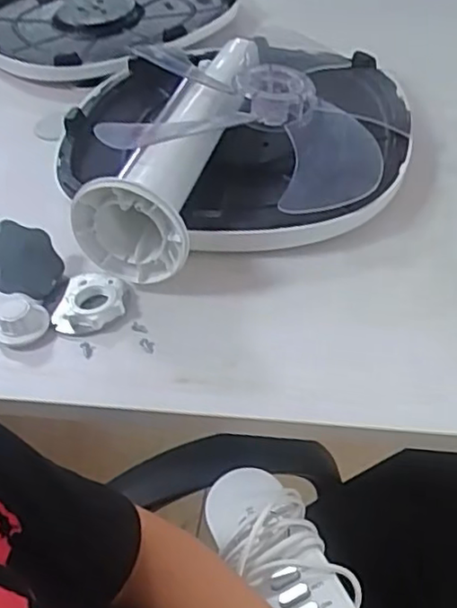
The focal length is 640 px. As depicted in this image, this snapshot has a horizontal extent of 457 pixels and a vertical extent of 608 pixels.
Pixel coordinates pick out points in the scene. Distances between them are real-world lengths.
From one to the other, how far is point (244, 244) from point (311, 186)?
0.087m

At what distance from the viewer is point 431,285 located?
606 millimetres

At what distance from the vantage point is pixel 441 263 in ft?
2.067

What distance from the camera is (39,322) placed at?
1.989ft

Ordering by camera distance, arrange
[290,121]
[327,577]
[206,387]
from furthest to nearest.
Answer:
[290,121], [206,387], [327,577]

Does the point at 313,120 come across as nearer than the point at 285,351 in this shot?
No

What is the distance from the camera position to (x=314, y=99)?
71.2cm

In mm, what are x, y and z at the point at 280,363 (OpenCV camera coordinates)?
(46, 53, 559)

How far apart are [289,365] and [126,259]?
186 millimetres

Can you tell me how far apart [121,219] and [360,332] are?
23.8 centimetres

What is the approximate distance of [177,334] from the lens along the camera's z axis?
58.9cm

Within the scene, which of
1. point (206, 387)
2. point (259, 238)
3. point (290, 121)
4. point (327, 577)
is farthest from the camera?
point (290, 121)

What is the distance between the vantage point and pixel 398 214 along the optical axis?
67.5 centimetres

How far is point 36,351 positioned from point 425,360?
0.349 metres

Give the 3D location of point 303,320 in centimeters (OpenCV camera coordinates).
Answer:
(7.1, 1.6, 60.4)

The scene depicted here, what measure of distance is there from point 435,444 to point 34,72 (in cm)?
77.3

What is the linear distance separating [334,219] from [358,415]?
0.217 m

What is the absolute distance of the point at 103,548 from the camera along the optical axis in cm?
39.5

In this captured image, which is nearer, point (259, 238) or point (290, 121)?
point (259, 238)

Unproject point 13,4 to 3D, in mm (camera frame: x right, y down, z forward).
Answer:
(-334, -465, 1097)

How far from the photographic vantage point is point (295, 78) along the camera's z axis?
2.373 feet

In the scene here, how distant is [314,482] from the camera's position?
0.644 m

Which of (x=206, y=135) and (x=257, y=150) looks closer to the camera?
(x=206, y=135)
